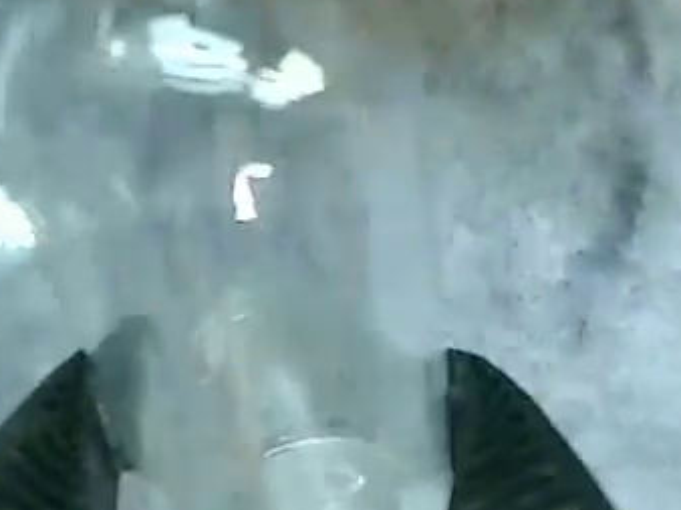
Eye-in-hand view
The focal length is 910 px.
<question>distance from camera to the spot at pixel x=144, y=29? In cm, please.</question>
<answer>The depth of the spot at pixel x=144, y=29 is 11.8 centimetres.</answer>
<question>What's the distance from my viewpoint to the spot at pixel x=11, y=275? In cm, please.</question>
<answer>The spot at pixel x=11, y=275 has a depth from the camera of 13.2 centimetres.</answer>
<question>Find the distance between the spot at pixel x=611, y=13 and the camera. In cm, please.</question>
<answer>The estimated depth of the spot at pixel x=611, y=13 from the camera is 12.7 centimetres.</answer>
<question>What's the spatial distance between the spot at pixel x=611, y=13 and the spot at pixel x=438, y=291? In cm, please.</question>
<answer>The straight-line distance between the spot at pixel x=611, y=13 and the spot at pixel x=438, y=291 is 4.7 centimetres.</answer>
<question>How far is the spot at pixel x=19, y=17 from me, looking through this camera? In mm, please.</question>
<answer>The spot at pixel x=19, y=17 has a depth from the camera of 119 millimetres.</answer>
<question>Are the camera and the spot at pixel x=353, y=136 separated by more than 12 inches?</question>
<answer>nope</answer>
